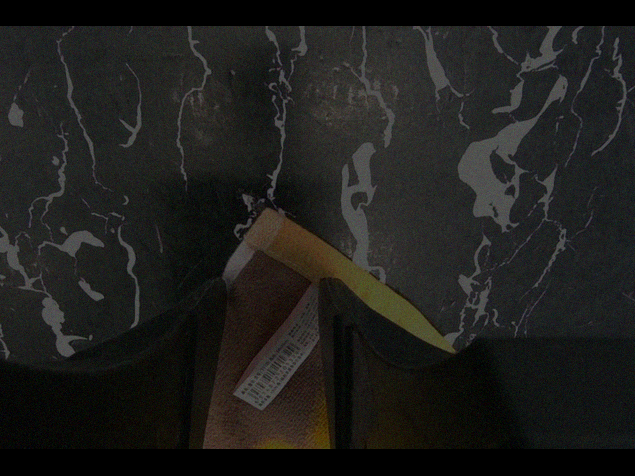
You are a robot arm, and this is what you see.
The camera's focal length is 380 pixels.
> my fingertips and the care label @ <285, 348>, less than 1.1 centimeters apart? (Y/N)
N
